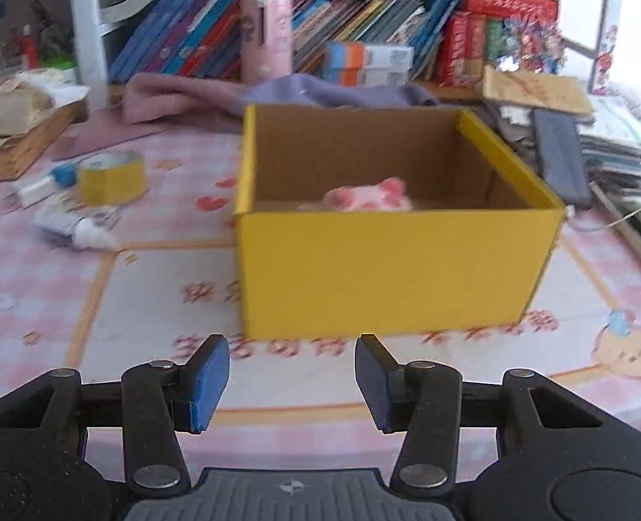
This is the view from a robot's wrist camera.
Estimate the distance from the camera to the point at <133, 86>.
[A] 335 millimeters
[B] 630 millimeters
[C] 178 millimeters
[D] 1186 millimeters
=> B
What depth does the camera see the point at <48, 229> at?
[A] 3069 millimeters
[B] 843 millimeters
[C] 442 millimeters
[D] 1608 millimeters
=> C
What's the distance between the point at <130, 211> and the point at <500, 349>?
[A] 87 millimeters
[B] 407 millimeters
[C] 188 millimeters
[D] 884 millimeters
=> B
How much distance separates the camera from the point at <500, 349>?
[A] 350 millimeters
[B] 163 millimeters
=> A
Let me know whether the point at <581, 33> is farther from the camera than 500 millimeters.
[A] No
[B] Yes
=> B
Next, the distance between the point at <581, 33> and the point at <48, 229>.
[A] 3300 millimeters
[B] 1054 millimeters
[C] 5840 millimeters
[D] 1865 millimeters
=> B
